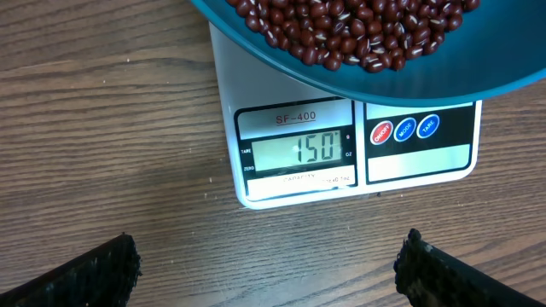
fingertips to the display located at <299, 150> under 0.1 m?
Yes.
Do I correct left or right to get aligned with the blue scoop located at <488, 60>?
Right.
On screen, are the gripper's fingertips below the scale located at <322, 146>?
Yes.
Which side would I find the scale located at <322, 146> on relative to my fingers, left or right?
Right.
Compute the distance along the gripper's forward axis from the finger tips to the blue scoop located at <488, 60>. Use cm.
3.3 cm.
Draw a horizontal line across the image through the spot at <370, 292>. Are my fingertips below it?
No.
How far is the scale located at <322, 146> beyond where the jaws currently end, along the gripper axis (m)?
0.078 m.
